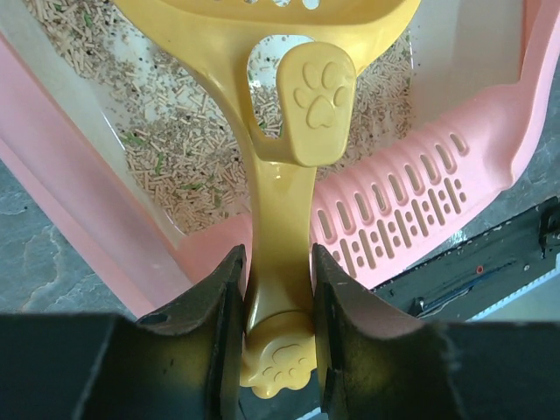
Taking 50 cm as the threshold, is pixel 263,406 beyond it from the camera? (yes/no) no
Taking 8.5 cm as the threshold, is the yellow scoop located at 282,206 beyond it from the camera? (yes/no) yes
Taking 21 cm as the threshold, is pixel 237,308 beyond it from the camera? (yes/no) no
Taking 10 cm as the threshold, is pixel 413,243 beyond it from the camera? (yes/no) yes
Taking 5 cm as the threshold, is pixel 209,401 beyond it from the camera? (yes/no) yes
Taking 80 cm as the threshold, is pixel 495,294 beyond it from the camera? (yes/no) no
